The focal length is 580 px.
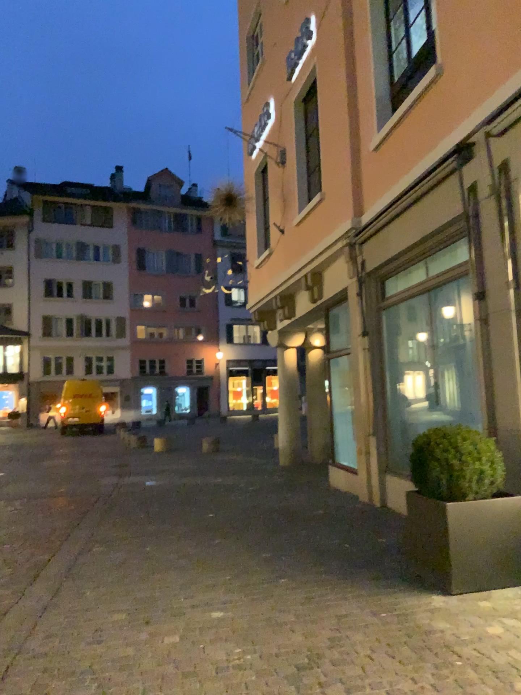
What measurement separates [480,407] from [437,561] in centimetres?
138

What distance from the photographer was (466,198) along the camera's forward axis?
4.69 m

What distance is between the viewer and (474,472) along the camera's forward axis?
12.9 ft

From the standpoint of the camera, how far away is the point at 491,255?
453cm

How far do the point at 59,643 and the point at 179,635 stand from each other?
69 centimetres

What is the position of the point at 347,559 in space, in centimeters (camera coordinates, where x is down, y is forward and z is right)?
(175, 463, 70)

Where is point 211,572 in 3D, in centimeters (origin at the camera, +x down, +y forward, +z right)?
(181, 449, -37)

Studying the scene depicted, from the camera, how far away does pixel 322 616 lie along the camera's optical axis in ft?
11.4

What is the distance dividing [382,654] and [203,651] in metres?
0.93

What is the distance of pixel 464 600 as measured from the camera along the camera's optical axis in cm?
358

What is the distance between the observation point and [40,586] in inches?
171

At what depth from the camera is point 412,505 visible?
13.8 feet

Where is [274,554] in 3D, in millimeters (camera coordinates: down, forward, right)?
(1821, 4930, 125)

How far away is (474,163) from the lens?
4559mm

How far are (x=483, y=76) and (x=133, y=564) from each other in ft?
15.7

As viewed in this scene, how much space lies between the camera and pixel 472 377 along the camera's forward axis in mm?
4777
